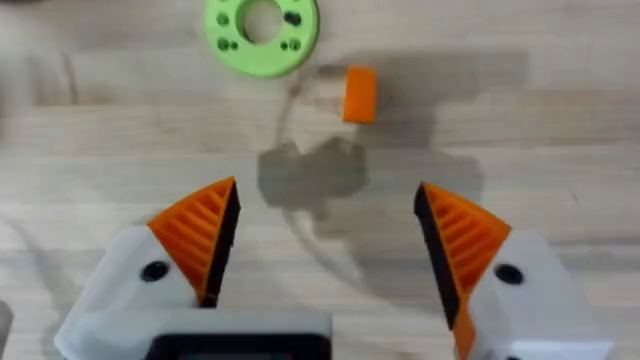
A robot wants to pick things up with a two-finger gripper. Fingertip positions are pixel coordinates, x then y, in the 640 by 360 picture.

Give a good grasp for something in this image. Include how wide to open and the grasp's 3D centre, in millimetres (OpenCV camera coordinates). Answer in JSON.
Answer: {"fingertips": [[329, 93], [389, 97]], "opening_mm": 41, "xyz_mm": [24, -54, 251]}

